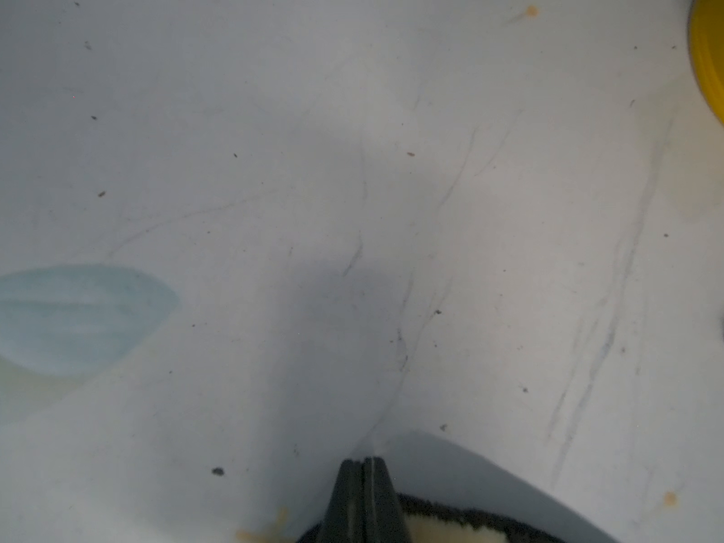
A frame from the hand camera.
Camera distance of the tabletop at pixel (173, 141)?
4.1 in
How far off is the spot at pixel (305, 223) from whoever took this picture?
4.1 in
What's the camera's distance to the spot at pixel (407, 170)?
4.3 in
Camera distance of the spot at pixel (340, 369)?
3.9 in
